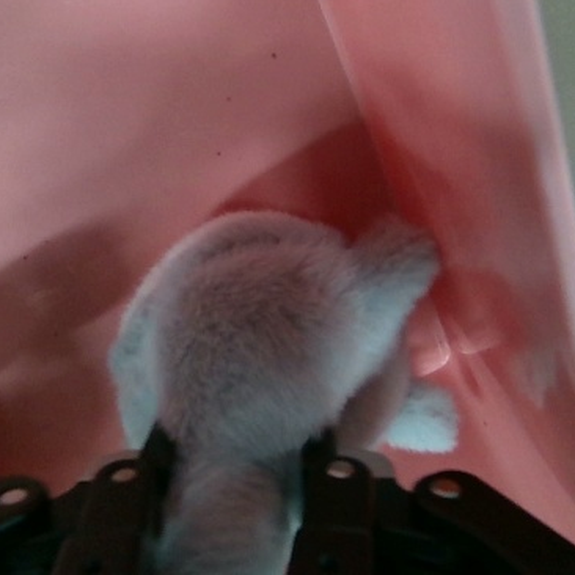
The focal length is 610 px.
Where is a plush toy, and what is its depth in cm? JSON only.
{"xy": [260, 340], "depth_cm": 13.5}
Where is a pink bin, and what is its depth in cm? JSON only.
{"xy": [71, 40], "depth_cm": 15.0}
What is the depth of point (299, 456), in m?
0.128
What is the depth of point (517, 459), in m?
0.226
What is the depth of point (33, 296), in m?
0.186
